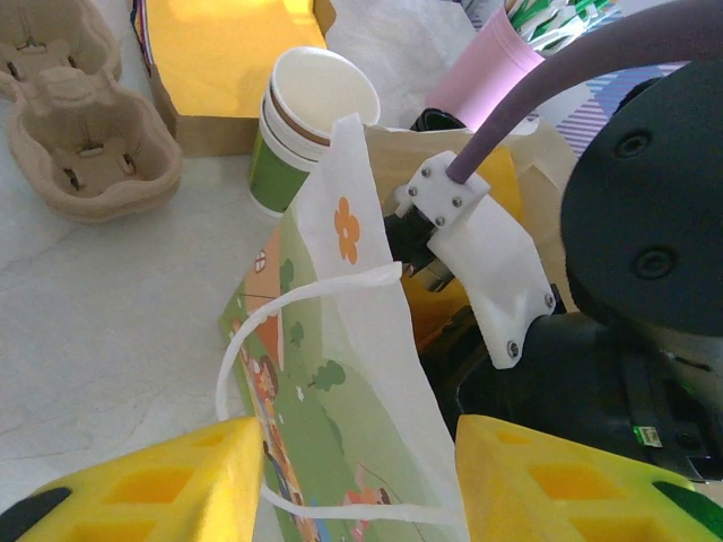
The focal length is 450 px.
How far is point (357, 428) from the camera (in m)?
0.182
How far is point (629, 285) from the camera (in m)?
0.072
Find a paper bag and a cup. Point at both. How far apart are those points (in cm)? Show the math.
Paper bag: pixel (297, 356), depth: about 22.3 cm
Cup: pixel (314, 89), depth: about 33.4 cm
Gap in the image plane: about 18.0 cm
Depth gap = 33.4 - 22.3 = 11.1 cm
Distance = sqrt(gap in the image plane^2 + depth gap^2) = sqrt(18.0^2 + 11.1^2) = 21.1 cm
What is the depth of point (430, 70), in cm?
65.2
